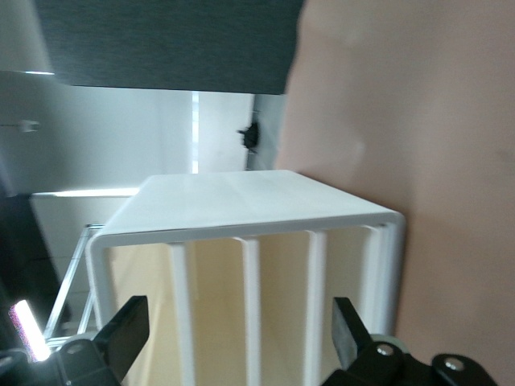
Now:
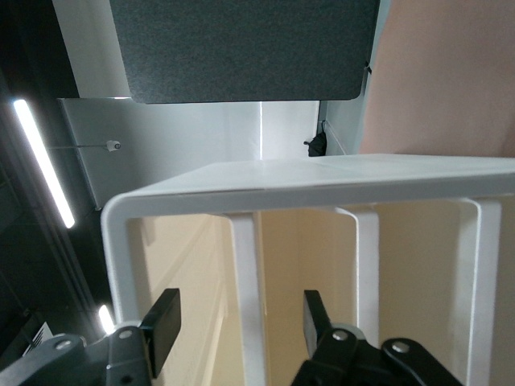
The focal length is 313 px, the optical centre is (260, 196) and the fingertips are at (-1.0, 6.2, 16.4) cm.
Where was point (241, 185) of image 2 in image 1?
[176, 225]
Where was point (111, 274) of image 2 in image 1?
[93, 290]
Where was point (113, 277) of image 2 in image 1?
[95, 293]
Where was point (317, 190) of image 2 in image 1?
[222, 229]
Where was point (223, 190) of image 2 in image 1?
[165, 230]
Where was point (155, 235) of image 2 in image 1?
[117, 252]
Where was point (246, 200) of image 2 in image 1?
[179, 235]
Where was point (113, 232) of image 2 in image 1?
[93, 258]
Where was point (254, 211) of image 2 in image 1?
[185, 241]
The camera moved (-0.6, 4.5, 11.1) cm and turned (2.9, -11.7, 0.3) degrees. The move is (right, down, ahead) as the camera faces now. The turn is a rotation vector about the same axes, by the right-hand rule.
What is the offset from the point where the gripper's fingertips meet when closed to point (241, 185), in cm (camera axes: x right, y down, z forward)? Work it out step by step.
Same point in image 1: (176, 225)
Lens distortion: small
Without the rotation = (176, 225) rotated by (-2.9, 11.7, -0.3) degrees = (242, 240)
Shift in y = 240 - 185 = 55 px
Pixels from centre = 240 - 196 = 44 px
Depth = (focal length · move down - pixels from centre · move ahead) / shift = (313 · 4.5 - 44 · 11.1) / 55 = (1408.5 - 488.4) / 55 = 920.1 / 55 = 16.7 cm
Right of the camera = (x - centre x) · depth / focal length = (241 - 260) · 16.7 / 313 = -1.0 cm
Down from the camera = (y - centre y) · depth / focal length = (185 - 196) · 16.7 / 313 = -0.6 cm
From the fingertips = (right, down, depth) - fingertips = (-1.0, -0.6, 16.7) - (-1.0, 6.2, 16.4) = (0.0, -6.8, 0.3) cm
Between the fingers? no
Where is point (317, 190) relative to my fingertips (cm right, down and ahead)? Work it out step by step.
Same point in image 1: (222, 229)
Lens distortion: small
Without the rotation = (222, 229) rotated by (-2.9, 11.7, -0.3) degrees = (286, 245)
Shift in y = 245 - 190 = 55 px
Pixels from centre = 245 - 196 = 49 px
Depth = (focal length · move down - pixels from centre · move ahead) / shift = (313 · 4.5 - 49 · 11.1) / 55 = (1408.5 - 543.9) / 55 = 864.6 / 55 = 15.7 cm
Right of the camera = (x - centre x) · depth / focal length = (317 - 260) · 15.7 / 313 = 2.9 cm
Down from the camera = (y - centre y) · depth / focal length = (190 - 196) · 15.7 / 313 = -0.3 cm
From the fingertips = (right, down, depth) - fingertips = (2.9, -0.3, 15.7) - (-1.0, 6.2, 16.4) = (3.9, -6.5, -0.7) cm
Between the fingers? no
